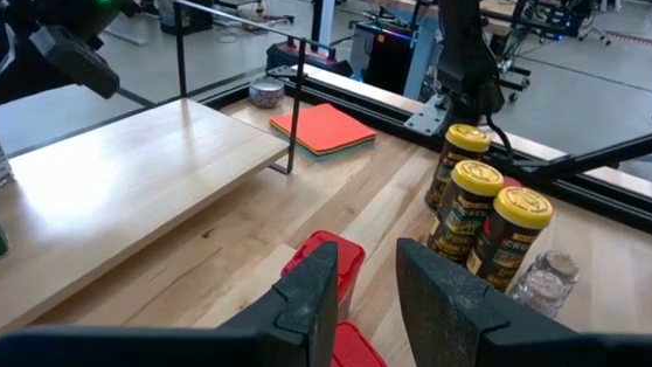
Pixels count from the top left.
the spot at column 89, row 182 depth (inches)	15.1
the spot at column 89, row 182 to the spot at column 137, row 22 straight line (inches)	161.8
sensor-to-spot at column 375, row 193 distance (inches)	20.0
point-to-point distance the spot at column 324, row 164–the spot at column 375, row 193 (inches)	3.6
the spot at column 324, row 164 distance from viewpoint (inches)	21.6
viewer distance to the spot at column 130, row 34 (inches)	136.5
